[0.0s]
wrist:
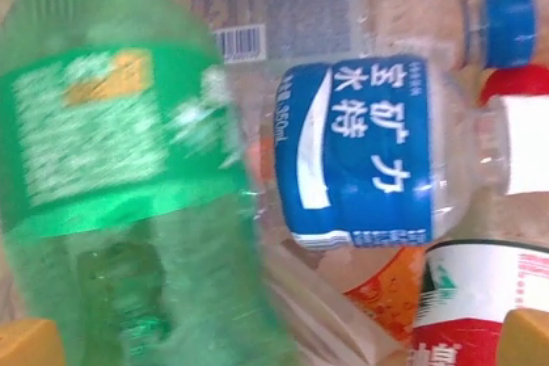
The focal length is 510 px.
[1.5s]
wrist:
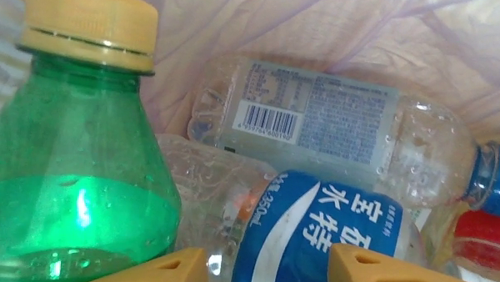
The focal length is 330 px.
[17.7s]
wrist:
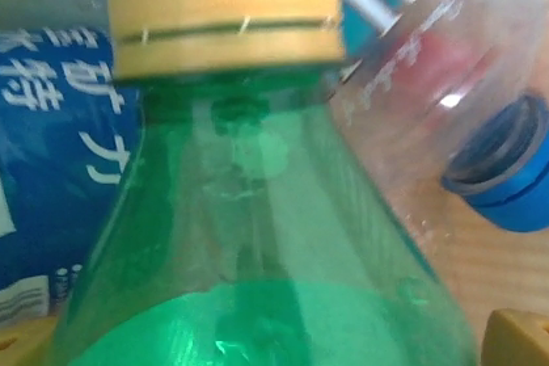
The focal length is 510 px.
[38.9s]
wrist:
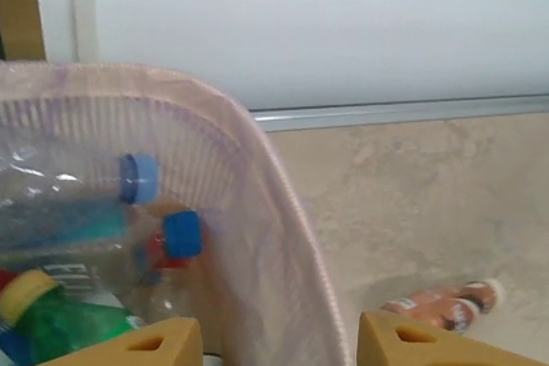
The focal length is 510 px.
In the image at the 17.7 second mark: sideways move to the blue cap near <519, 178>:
right by 5.8 centimetres
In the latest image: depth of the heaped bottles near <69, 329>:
26.2 centimetres
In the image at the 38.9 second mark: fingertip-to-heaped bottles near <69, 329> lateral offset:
left by 10.6 centimetres
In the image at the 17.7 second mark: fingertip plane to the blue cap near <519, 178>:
3.6 centimetres
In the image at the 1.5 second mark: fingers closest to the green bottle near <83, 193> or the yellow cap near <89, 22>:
the green bottle
